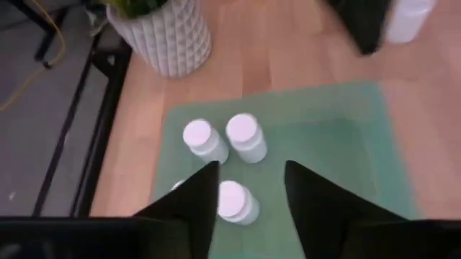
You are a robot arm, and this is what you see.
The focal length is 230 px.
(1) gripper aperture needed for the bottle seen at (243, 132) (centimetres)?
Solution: I'd put it at 3.8 cm.
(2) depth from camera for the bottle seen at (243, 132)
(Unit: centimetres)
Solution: 25.6 cm, roughly.
